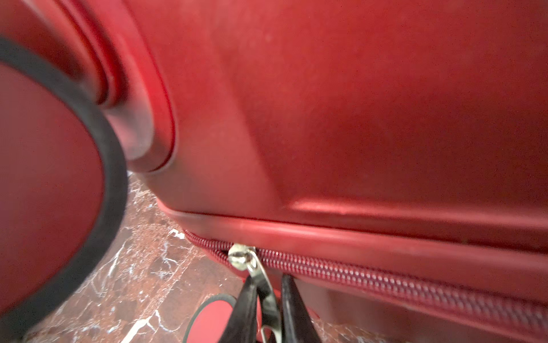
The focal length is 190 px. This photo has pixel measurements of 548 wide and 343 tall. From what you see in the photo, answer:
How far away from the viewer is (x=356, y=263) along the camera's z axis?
75mm

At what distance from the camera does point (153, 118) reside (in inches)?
2.61

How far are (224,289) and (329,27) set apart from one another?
0.232m

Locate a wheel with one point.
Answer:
(44, 178)

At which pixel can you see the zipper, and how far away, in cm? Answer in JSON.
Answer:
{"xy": [385, 281], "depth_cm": 7.1}

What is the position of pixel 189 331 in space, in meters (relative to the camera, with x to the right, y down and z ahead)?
(-0.078, 0.147, 0.191)

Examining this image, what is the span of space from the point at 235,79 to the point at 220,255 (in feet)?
0.286

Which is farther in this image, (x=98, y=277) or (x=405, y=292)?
(x=98, y=277)

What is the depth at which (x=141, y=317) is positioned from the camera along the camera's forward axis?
22.1 centimetres

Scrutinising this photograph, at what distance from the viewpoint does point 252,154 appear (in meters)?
0.065

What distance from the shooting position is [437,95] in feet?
0.131

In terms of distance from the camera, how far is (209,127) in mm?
64

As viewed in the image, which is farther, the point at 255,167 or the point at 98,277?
the point at 98,277

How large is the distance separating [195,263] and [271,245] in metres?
0.201

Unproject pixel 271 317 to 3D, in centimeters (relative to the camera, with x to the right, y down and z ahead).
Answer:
(0.2, 6.0, 8.5)

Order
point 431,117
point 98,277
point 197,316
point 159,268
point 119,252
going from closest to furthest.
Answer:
1. point 431,117
2. point 197,316
3. point 159,268
4. point 98,277
5. point 119,252

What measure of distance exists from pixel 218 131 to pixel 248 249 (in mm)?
57

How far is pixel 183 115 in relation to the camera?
0.212ft

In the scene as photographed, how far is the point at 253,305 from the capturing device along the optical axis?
0.072 meters
